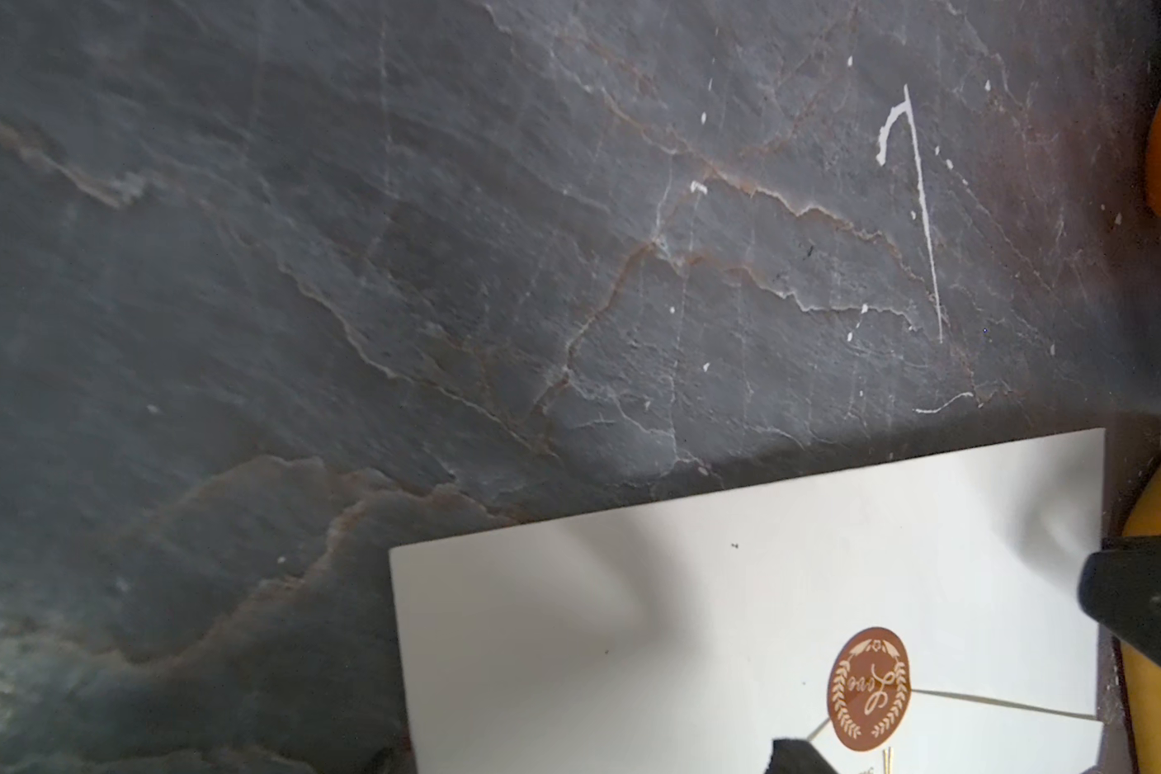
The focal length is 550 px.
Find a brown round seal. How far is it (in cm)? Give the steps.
Location: (867, 694)
Edges: (868, 628), (868, 750)
Apparent size = 750 - 628 = 122 px
Physical size ≈ 3.3 cm
Distance = focal length * physical size / apparent size = 550 * 3.3 / 122 = 14.9 cm
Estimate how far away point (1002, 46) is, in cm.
18.3
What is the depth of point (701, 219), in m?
0.12
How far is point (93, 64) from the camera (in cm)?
7.3
